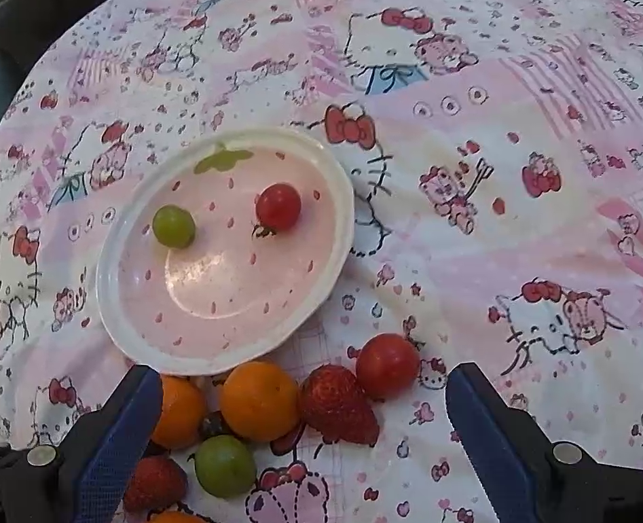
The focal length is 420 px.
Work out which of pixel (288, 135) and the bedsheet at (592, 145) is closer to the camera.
the bedsheet at (592, 145)
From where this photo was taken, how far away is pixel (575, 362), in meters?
0.173m
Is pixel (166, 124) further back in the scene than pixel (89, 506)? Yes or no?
yes
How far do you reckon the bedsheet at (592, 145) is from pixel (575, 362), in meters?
0.143m
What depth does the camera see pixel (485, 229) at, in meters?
0.240m
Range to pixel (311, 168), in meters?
0.293m
